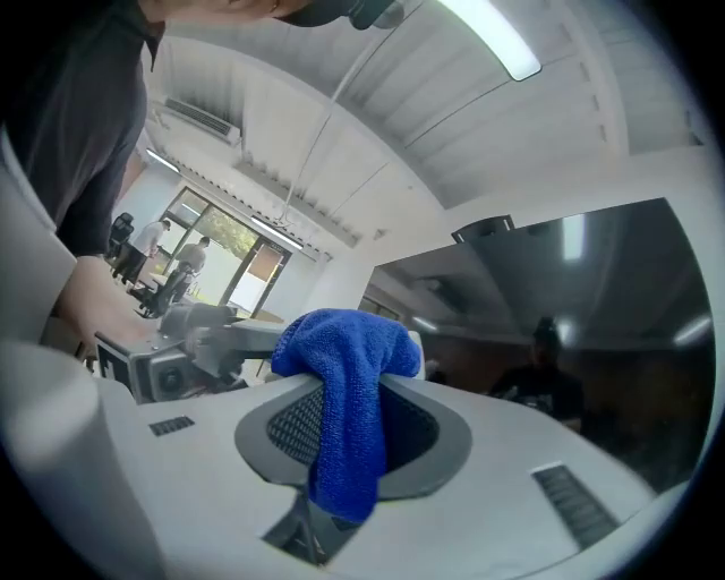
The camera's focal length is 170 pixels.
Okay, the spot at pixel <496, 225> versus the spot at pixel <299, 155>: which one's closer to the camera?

the spot at pixel <496, 225>

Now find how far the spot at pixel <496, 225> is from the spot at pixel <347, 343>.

about 0.69 m

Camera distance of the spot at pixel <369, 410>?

about 0.08 m

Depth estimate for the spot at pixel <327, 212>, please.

about 2.51 m

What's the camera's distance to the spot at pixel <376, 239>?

about 2.41 m

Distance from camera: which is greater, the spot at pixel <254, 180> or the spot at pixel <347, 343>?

the spot at pixel <254, 180>

